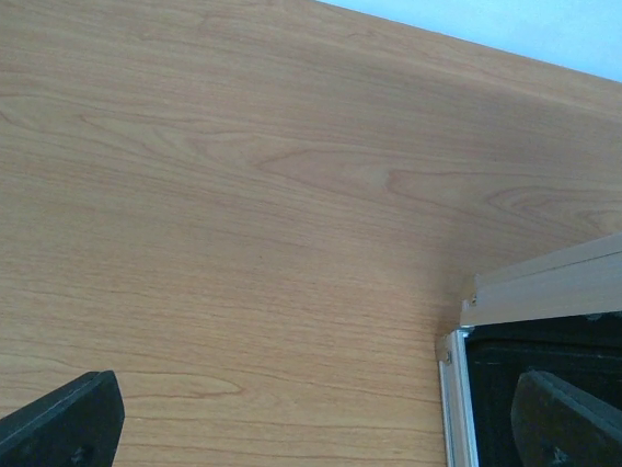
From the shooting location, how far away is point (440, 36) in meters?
0.452

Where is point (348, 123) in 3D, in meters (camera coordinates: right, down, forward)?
(0.033, -0.095, 0.372)

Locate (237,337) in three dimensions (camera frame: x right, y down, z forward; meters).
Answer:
(-0.047, 0.067, 0.275)

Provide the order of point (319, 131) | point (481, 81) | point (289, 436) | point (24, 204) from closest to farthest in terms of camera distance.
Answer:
point (289, 436) → point (24, 204) → point (319, 131) → point (481, 81)

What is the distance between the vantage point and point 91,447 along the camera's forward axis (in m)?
0.083

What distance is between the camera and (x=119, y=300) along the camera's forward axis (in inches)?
10.58

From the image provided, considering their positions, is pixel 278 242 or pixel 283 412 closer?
pixel 283 412

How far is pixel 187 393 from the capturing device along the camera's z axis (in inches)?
10.01

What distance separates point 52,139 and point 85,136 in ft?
0.073

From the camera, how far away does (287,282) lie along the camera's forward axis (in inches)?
11.73

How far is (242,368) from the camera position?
10.51 inches

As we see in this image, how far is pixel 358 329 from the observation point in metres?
0.295

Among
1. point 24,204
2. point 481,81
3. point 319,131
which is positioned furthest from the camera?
point 481,81

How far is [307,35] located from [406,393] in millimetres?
327

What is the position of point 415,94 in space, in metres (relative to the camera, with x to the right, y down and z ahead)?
(0.099, -0.131, 0.406)

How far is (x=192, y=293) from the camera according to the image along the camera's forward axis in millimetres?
281

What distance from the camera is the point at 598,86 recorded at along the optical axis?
477 millimetres

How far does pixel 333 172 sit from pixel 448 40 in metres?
0.228

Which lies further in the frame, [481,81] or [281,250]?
[481,81]

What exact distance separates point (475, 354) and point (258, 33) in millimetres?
328

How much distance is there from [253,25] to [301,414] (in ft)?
1.106

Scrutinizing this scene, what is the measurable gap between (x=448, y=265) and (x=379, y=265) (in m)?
0.058

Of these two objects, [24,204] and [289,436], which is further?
[24,204]
